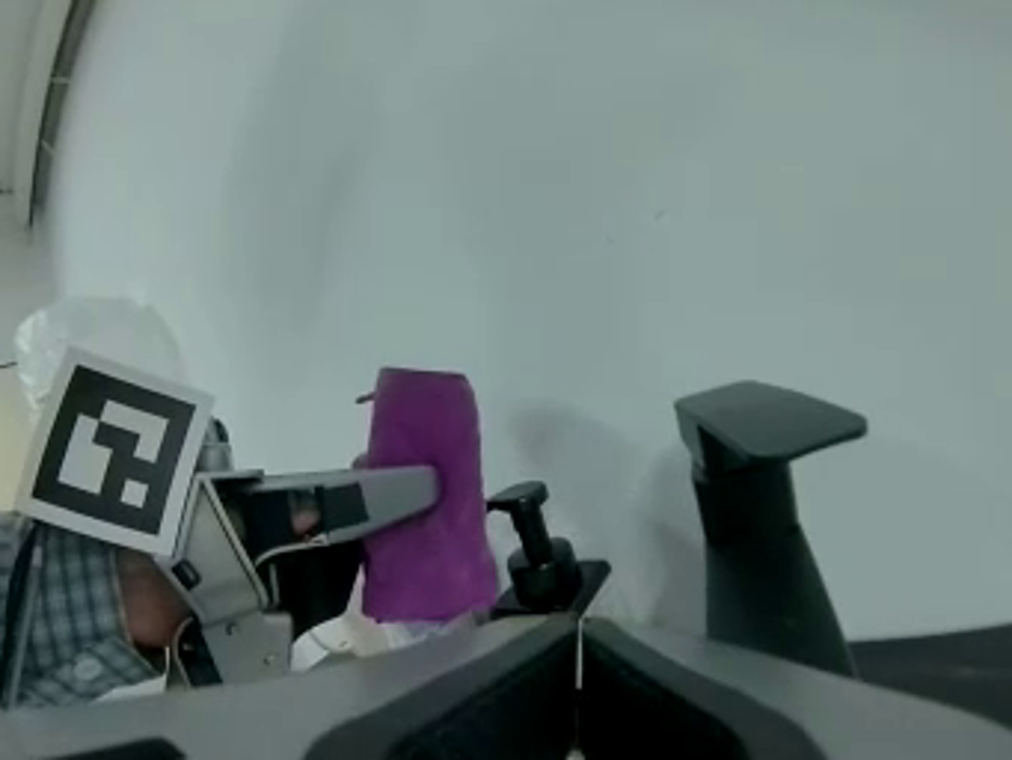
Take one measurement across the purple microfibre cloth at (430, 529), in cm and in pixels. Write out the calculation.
Actual size ≈ 13.8 cm
Opposite edges: (430, 372), (430, 618)
Apparent size = 618 − 372 = 246 px
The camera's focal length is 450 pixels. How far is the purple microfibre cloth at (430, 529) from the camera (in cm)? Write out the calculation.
Depth = focal length × actual size / apparent size = 450 × 13.8 / 246 = 25.2 cm
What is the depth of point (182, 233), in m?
0.52
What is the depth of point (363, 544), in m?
0.22
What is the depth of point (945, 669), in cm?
19.5
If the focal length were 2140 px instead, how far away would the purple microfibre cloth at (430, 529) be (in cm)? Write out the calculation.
Depth = focal length × actual size / apparent size = 2140 × 13.8 / 246 = 120.0 cm
